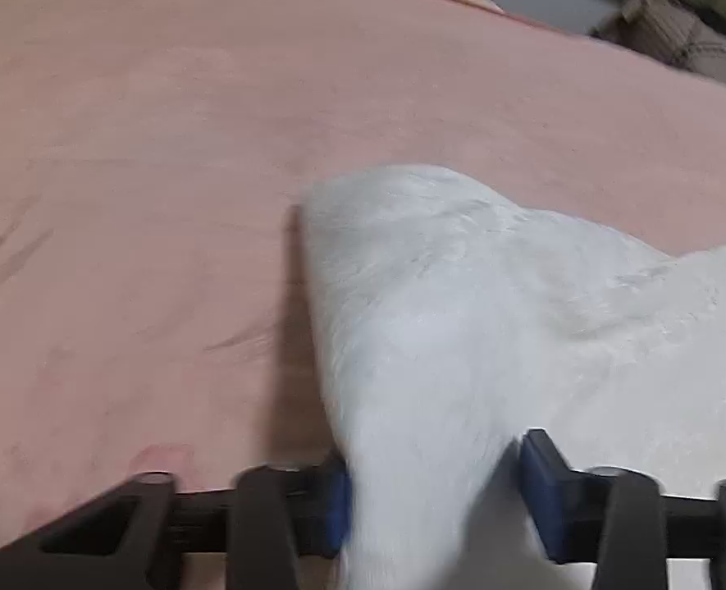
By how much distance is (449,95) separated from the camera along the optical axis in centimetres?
36.2

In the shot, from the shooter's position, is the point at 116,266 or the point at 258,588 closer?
the point at 258,588

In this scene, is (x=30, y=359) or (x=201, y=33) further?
(x=201, y=33)

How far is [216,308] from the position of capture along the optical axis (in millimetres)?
194

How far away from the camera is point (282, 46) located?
34.6cm

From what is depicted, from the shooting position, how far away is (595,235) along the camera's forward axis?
0.195 meters

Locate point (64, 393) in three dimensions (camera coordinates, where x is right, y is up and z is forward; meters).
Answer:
(-0.087, -0.028, 0.160)

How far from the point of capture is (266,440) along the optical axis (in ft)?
0.539

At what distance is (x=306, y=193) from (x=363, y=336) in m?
0.111

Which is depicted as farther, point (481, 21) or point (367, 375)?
point (481, 21)

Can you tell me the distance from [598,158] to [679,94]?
22.4 centimetres

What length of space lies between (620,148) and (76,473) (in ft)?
1.202

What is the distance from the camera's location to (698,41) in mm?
963

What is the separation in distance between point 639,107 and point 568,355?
360 millimetres

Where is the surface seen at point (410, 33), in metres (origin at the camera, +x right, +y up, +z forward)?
(0.030, 0.189, 0.416)

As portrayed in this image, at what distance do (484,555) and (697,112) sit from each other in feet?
1.581

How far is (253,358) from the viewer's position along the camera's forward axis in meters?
0.184

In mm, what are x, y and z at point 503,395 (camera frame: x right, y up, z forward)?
(35, -25, 149)

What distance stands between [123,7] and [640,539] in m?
0.403

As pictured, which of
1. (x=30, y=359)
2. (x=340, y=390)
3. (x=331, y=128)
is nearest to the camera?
(x=340, y=390)

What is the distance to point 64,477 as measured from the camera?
0.468ft

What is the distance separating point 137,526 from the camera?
0.277 ft

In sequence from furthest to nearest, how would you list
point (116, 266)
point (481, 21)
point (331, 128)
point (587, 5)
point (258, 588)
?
point (587, 5) > point (481, 21) > point (331, 128) > point (116, 266) > point (258, 588)
